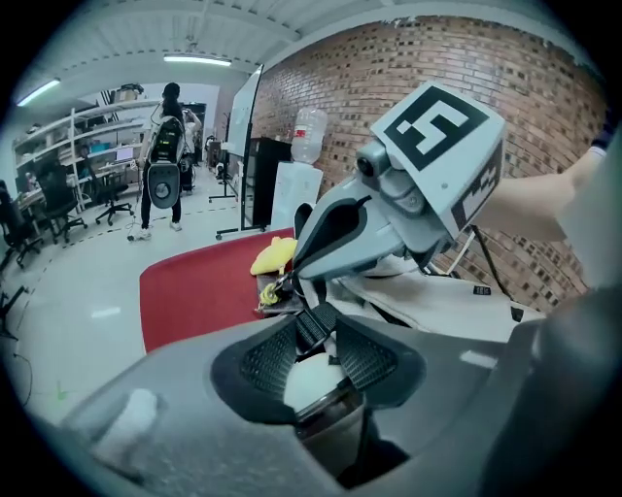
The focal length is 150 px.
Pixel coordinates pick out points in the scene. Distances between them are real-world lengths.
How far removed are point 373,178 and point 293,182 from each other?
107.3 cm

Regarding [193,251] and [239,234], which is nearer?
[193,251]

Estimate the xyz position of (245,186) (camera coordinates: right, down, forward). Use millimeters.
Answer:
(-655, -567, 1313)

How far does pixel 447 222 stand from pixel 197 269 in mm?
285

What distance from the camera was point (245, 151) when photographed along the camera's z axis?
1.129 metres

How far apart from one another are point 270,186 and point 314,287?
1671 mm

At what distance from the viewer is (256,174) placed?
56.48 inches

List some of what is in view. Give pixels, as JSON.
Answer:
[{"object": "black strap", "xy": [313, 329]}]

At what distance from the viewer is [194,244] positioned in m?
1.267

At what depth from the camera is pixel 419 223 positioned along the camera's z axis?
3.24 inches

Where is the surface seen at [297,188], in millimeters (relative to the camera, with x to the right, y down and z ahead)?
(-113, -441, 1113)

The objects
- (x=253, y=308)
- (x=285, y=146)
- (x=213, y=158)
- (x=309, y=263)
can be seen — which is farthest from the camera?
(x=213, y=158)

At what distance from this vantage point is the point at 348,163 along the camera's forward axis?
1095 mm

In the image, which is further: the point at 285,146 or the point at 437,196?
the point at 285,146

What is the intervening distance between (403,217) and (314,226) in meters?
0.083

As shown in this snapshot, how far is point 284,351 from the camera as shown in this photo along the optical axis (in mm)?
87

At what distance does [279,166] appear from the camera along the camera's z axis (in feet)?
3.822

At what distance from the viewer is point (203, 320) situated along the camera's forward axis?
0.454 feet
